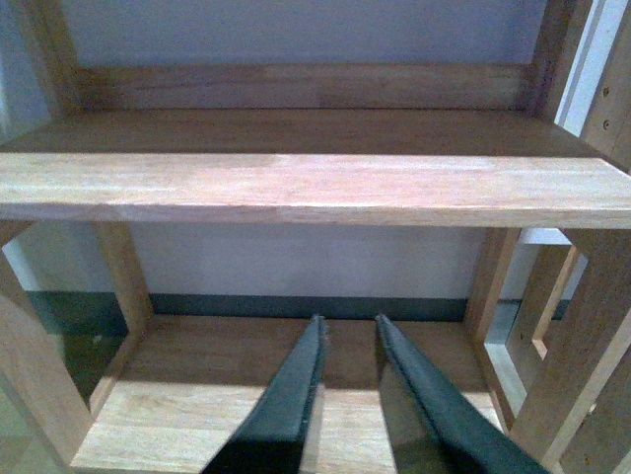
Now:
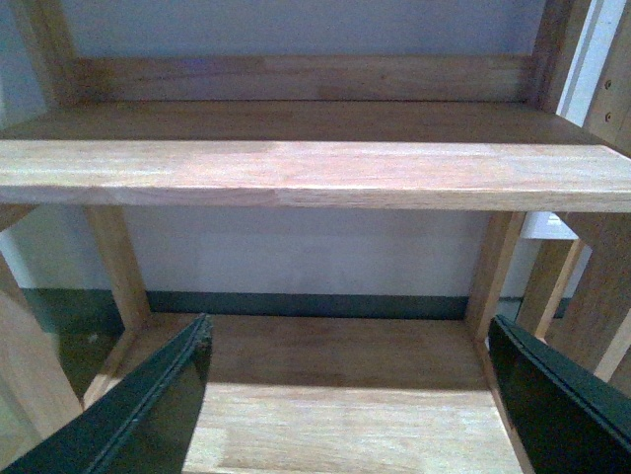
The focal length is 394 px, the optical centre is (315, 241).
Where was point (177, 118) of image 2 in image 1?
[180, 129]
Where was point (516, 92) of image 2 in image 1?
[515, 100]
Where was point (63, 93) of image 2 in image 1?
[66, 102]
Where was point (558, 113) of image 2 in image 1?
[556, 122]
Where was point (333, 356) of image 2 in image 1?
[334, 359]
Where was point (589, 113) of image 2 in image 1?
[586, 121]
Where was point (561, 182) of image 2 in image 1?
[557, 198]
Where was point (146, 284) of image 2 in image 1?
[149, 287]
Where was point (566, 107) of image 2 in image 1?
[564, 115]
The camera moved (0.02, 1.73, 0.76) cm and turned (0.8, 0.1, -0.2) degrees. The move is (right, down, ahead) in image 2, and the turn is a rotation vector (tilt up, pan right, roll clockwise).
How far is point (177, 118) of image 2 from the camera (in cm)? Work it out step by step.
Match in image 1: (180, 129)
Lens distortion: small
With the camera's turn undone = (180, 129) rotated by (-0.8, -0.1, 0.2) degrees = (180, 134)
Shift in y = 134 - 118 = 16 px
Pixels from centre = 134 - 241 = -107 px
Depth = (focal length * move down - pixels from centre * move ahead) / shift = (394 * 1.73 - (-107) * 0.76) / 16 = (681.62 - (-81.32)) / 16 = 762.94 / 16 = 47.7 cm
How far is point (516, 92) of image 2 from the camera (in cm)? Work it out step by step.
Match in image 1: (515, 100)
Lens distortion: small
With the camera's turn undone = (515, 100) rotated by (-0.8, -0.1, 0.2) degrees = (514, 107)
Shift in y = 107 - 92 = 15 px
Pixels from centre = 107 - 241 = -134 px
Depth = (focal length * move down - pixels from centre * move ahead) / shift = (394 * 1.73 - (-134) * 0.76) / 15 = (681.62 - (-101.84)) / 15 = 783.46 / 15 = 52.2 cm
